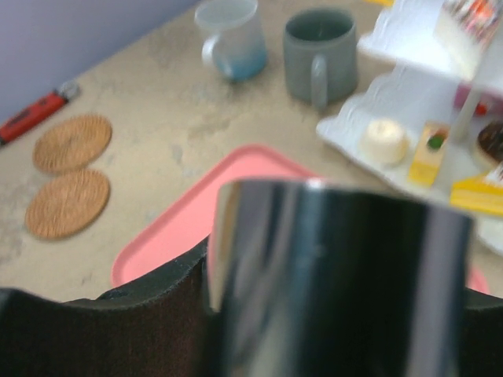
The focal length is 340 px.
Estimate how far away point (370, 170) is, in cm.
38.5
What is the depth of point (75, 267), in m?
0.355
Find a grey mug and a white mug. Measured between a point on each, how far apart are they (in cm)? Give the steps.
Grey mug: at (320, 31), depth ≈ 45.9 cm
White mug: at (232, 49), depth ≈ 45.7 cm
Offset in the image plane ≈ 12.1 cm
Depth offset = 45.9 - 45.7 = 0.2 cm
Distance = sqrt(offset in the image plane^2 + depth offset^2) = sqrt(12.1^2 + 0.2^2) = 12.1 cm
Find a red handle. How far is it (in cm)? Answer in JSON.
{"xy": [38, 111], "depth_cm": 49.5}
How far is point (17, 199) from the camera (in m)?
0.418
